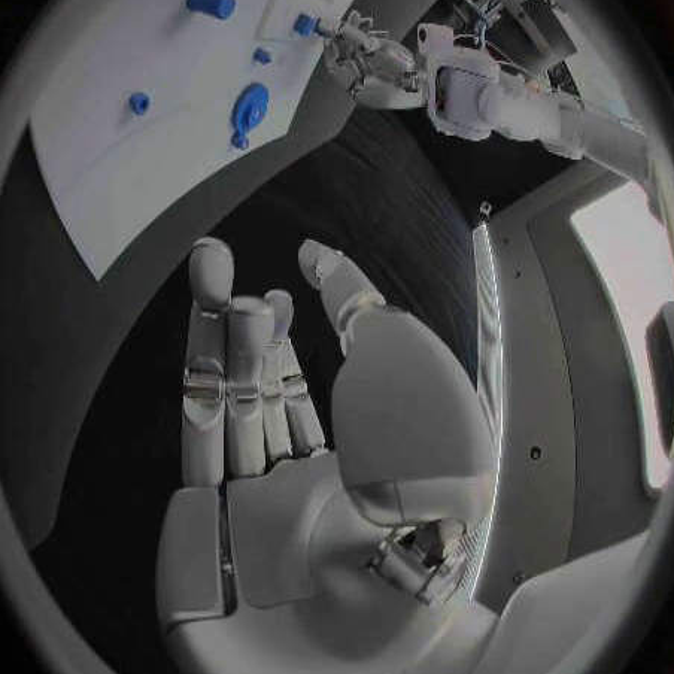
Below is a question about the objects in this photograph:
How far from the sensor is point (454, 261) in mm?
1782

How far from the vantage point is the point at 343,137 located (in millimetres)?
1255

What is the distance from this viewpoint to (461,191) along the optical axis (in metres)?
2.317

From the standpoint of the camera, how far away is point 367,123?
5.082 feet

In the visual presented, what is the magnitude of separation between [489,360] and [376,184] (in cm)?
155.5

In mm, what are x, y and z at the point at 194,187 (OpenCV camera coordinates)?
(-199, -171, 211)

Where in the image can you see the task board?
(140, 146)

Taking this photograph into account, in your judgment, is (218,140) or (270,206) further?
(270,206)

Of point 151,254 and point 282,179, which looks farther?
point 282,179

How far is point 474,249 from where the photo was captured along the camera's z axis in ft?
7.553

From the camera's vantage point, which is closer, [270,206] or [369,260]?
[270,206]

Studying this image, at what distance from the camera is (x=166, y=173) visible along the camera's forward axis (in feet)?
0.471

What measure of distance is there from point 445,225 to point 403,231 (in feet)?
3.036

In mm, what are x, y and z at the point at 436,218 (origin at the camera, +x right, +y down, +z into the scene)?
(1019, -966, 1792)

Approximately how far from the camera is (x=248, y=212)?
28.99 inches

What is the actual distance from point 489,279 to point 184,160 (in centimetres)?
264.2

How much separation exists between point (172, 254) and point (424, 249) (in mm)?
1626

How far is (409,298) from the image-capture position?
48.13 inches
